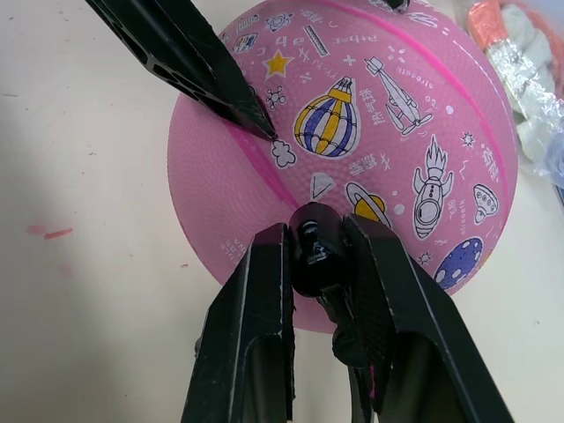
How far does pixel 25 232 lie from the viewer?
0.20 metres

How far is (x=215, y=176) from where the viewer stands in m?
0.12

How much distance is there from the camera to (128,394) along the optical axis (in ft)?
0.62

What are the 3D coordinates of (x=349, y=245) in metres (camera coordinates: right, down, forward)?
(0.018, 0.009, 0.090)

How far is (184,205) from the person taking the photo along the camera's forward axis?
133 millimetres

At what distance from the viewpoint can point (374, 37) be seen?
0.370 feet

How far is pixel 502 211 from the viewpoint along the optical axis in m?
0.12

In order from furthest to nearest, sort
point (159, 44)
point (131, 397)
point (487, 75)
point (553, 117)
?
1. point (553, 117)
2. point (131, 397)
3. point (487, 75)
4. point (159, 44)

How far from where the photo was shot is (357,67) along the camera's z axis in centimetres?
10.9

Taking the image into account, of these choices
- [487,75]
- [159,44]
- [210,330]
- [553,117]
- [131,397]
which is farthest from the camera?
[553,117]

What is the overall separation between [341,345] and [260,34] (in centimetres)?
10.7

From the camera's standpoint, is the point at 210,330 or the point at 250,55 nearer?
the point at 210,330

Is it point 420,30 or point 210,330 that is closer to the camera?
point 210,330

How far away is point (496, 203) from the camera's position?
0.378 feet

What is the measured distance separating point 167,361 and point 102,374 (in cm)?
3.4

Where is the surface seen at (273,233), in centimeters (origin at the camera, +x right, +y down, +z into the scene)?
(-0.2, 0.6, 9.0)

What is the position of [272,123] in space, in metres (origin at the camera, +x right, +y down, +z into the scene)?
(-0.003, -0.028, 0.112)

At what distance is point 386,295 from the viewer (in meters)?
0.07

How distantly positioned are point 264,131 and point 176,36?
0.123ft

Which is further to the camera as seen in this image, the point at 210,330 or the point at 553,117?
the point at 553,117

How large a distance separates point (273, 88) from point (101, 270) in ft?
0.52

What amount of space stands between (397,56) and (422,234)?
58 mm

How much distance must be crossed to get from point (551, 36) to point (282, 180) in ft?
1.69
